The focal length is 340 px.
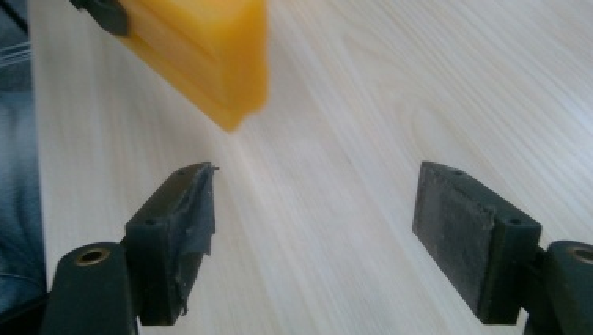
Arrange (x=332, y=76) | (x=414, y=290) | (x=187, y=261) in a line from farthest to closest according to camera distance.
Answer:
(x=332, y=76)
(x=414, y=290)
(x=187, y=261)

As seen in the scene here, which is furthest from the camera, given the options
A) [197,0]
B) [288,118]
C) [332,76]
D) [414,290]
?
[332,76]

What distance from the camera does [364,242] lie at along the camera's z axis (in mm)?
200

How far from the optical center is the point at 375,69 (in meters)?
0.267

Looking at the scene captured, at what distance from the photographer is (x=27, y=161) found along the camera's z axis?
25.9 cm

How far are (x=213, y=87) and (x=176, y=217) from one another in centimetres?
9.3

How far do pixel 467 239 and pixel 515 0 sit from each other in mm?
335

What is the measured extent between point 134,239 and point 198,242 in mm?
21

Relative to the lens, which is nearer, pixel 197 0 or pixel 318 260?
pixel 197 0

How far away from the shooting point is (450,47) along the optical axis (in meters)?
0.284

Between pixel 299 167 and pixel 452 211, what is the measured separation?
0.140m

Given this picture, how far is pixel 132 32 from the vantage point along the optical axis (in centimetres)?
16.2

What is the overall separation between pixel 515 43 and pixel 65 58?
0.366m

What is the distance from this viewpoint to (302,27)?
0.288m

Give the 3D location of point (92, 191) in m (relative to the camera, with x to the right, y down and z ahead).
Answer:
(-0.126, 0.015, 0.206)

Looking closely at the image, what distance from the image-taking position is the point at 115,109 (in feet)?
0.777

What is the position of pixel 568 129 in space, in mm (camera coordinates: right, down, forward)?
(193, -27, 248)

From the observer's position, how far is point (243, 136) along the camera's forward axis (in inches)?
9.13

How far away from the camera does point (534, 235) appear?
0.228ft

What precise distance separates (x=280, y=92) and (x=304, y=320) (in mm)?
155

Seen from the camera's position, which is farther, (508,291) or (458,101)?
(458,101)

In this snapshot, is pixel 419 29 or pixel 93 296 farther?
pixel 419 29

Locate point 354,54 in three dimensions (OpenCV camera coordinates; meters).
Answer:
(0.047, -0.091, 0.275)
